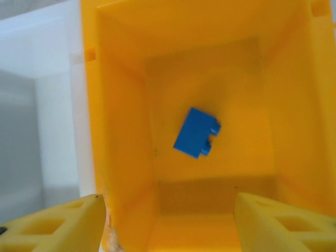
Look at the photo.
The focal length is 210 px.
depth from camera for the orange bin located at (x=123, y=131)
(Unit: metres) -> About 0.129 metres.
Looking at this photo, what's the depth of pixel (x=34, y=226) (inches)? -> About 2.7 inches.
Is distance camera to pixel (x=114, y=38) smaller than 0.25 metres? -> Yes.
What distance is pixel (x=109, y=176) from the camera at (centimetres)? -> About 10.9 centimetres.
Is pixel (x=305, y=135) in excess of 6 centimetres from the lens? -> Yes.
